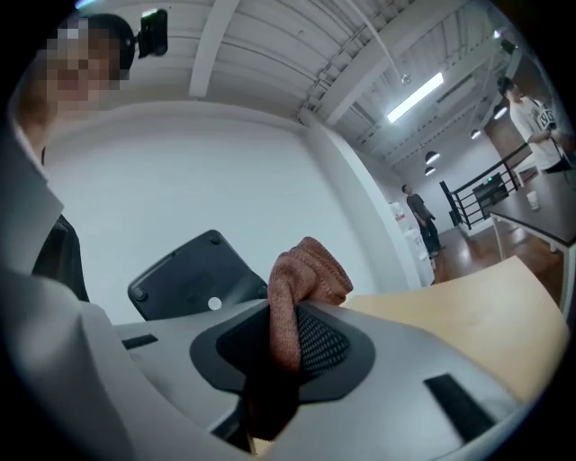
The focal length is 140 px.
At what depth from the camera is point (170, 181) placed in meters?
0.61

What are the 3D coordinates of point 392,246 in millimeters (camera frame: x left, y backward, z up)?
(-981, -1066, -167)

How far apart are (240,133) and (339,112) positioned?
139.9cm

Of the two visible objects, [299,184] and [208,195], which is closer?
[208,195]

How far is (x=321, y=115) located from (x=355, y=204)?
1.41 metres

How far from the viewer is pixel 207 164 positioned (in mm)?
768

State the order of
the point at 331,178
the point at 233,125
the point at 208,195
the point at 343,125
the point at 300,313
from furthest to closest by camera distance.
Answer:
the point at 343,125 > the point at 331,178 > the point at 233,125 > the point at 208,195 > the point at 300,313

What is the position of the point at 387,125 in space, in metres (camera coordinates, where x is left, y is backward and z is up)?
(-2.334, -2.261, 2.400)

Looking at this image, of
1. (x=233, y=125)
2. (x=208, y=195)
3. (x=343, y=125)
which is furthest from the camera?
(x=343, y=125)

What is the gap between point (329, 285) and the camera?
4.19 inches

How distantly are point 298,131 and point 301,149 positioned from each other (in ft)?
1.28

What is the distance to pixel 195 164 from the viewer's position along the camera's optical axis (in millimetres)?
724

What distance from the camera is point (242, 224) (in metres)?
0.74

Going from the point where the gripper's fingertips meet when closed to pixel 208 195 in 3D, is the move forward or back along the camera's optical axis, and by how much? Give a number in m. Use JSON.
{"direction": "forward", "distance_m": 0.588}

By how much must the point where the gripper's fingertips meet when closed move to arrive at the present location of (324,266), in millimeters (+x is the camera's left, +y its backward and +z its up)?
(-38, -3, 20)

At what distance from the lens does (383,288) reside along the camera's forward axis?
1.16 m

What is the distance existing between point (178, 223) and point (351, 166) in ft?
5.03

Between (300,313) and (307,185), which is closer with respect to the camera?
(300,313)

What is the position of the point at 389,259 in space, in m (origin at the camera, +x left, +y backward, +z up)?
(-0.980, -1.104, -0.303)

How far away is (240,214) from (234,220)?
0.05 m

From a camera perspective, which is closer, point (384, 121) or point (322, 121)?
point (322, 121)

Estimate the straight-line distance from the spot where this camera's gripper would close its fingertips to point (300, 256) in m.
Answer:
0.04

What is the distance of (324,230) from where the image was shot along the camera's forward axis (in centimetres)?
104.1

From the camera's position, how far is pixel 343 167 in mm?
1306

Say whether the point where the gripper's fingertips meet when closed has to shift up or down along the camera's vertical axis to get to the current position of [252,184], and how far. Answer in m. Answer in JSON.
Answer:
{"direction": "up", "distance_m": 0.355}

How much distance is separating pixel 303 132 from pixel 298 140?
0.740ft

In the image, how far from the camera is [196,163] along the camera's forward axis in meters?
0.73
